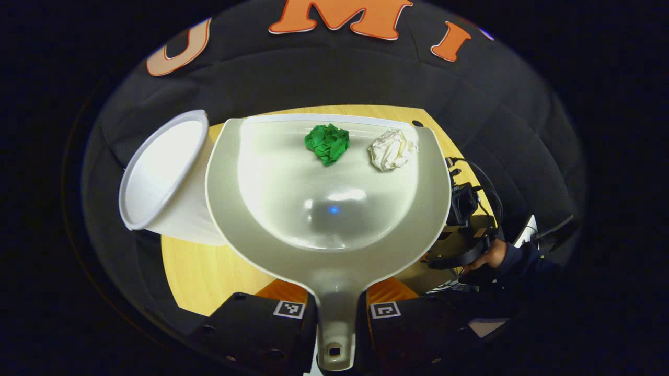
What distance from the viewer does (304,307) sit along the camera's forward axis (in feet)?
0.212

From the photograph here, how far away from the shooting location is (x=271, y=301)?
0.212 ft

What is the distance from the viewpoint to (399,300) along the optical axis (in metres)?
0.071

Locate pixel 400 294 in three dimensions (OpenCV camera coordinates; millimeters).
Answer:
(40, 71, 76)

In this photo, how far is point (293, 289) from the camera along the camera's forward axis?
85mm

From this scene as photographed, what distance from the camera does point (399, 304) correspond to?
6.2cm

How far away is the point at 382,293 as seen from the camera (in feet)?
0.263

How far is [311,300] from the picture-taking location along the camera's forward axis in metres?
0.076

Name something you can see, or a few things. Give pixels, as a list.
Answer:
- white paper ball (392, 149)
- white garbage bin (162, 172)
- dustpan (272, 183)
- wooden worktop (193, 266)
- green paper ball (327, 143)

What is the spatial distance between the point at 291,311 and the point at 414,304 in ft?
0.203

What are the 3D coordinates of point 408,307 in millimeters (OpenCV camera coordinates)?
(38, 67, 58)

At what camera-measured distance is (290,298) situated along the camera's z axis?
0.075 m
